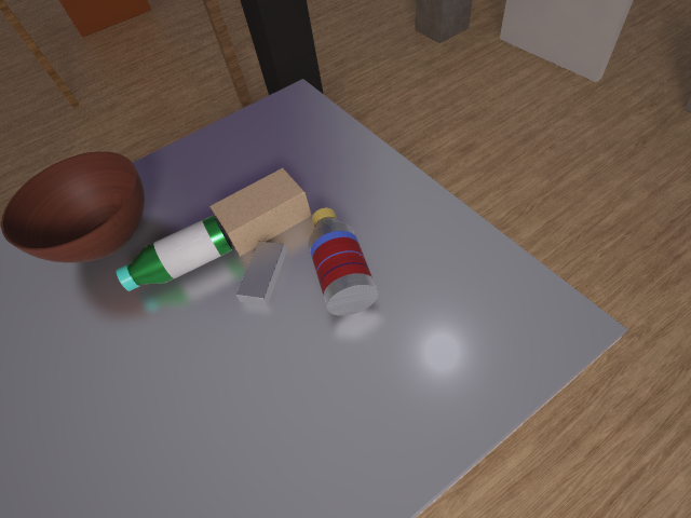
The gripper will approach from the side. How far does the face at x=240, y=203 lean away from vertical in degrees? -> 90°.
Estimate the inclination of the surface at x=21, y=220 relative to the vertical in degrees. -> 15°.
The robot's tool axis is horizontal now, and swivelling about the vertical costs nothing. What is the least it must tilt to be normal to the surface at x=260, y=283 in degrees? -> 90°.
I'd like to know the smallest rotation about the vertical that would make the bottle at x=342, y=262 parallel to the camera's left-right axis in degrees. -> 74°.
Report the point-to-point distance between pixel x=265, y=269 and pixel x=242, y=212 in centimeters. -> 8 cm.
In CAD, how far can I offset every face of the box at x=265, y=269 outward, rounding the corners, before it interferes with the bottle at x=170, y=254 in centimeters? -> 3 cm.
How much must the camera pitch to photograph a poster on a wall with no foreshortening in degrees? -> 54°.
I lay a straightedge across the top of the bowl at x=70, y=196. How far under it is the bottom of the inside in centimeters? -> 8 cm.
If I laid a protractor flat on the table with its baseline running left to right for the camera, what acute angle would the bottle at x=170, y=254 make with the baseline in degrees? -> 29°.
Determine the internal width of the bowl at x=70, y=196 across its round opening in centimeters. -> 16 cm.
